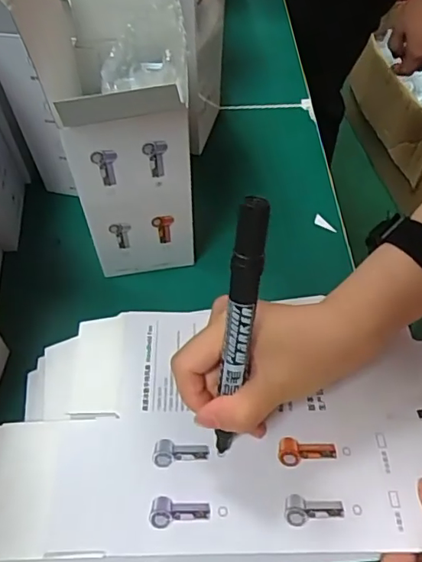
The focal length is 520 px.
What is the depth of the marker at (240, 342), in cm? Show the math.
Opposite edges: (256, 197), (220, 454)
Real span parallel to the image plane ≈ 13.2 cm
Apparent span = √((256 - 220)² + (454 - 197)²) = 260 px
Depth = focal length · real span / apparent span = 520 · 13.2 / 260 = 26.4 cm
